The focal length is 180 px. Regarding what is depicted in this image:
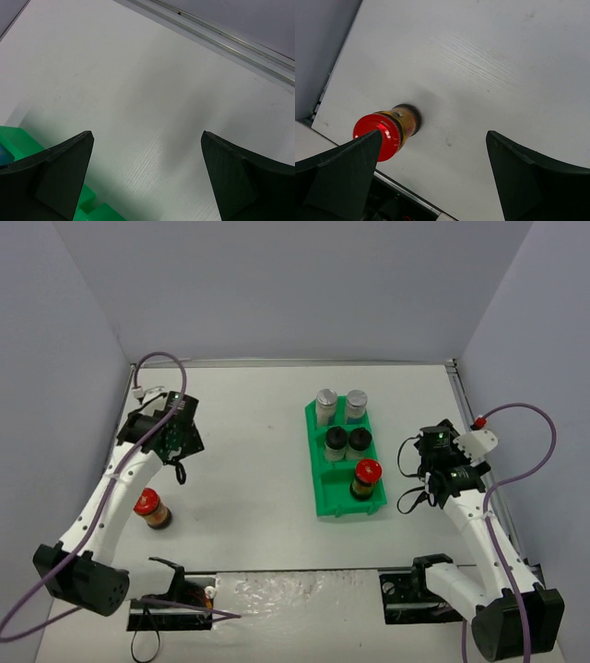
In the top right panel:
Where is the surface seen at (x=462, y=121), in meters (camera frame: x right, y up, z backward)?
(0.041, -0.016, -0.350)

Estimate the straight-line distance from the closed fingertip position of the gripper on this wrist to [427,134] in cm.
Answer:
21.8

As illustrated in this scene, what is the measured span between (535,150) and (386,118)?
11.02 inches

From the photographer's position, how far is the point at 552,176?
0.062 meters

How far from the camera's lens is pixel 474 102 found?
341 mm

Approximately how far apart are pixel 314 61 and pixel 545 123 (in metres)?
0.469

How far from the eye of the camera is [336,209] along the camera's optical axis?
0.288ft

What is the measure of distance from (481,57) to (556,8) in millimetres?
141

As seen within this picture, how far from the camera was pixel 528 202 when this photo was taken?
0.080 metres

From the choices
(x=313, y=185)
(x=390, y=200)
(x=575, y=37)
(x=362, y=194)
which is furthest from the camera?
(x=390, y=200)

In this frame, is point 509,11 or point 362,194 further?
point 509,11

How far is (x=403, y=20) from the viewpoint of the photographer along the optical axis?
1.100 feet

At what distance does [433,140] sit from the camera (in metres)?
0.365

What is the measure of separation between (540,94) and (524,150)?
267 millimetres

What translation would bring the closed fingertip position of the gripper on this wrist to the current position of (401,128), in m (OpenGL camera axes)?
(-0.048, -0.004, -0.100)

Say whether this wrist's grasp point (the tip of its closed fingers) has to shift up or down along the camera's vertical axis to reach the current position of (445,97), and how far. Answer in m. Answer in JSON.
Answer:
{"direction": "up", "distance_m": 0.047}

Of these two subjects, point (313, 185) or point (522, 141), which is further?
point (522, 141)

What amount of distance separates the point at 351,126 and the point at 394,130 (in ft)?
0.671

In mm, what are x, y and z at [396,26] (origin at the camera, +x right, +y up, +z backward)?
(-83, 165, -339)

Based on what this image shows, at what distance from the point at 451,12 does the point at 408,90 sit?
0.164 meters

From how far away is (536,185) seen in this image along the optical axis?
0.073 meters

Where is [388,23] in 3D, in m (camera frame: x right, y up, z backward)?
(-0.100, 0.171, -0.340)

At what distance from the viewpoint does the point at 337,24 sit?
35.9cm

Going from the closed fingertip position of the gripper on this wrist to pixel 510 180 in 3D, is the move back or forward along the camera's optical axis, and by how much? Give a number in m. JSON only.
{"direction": "back", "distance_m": 0.049}

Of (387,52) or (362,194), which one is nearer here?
(362,194)

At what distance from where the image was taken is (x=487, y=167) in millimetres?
358

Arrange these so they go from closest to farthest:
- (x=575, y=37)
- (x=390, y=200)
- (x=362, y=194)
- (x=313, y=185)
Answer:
(x=313, y=185), (x=362, y=194), (x=575, y=37), (x=390, y=200)
